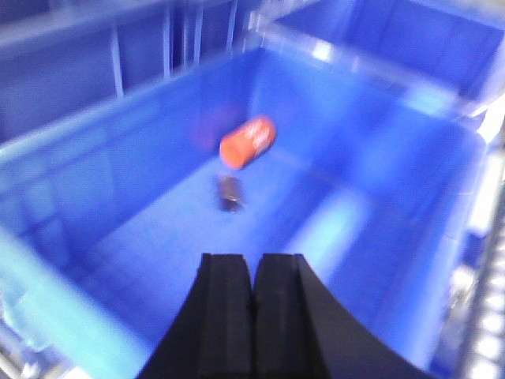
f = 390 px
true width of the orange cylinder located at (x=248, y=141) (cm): 4.9
